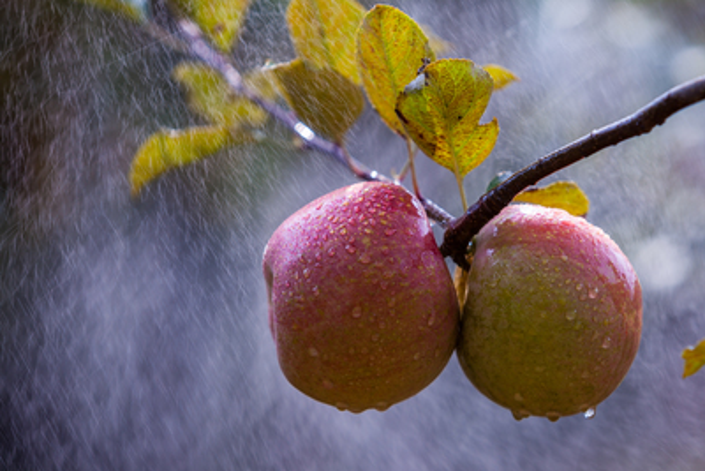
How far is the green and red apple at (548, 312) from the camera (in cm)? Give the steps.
Opposite edges: (551, 208), (551, 420)
Physical size ≈ 7.6 cm
Size in pixels = 420 − 208 = 212 px
Focal length ≈ 2290 px
Depth = focal length × physical size / size in pixels = 2290 × 7.6 / 212 = 82.1 cm
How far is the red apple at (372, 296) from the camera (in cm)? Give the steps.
Opposite edges: (359, 182), (359, 412)
Physical size ≈ 8.2 cm
Size in pixels = 412 − 182 = 230 px
Depth = focal length × physical size / size in pixels = 2290 × 8.2 / 230 = 81.6 cm
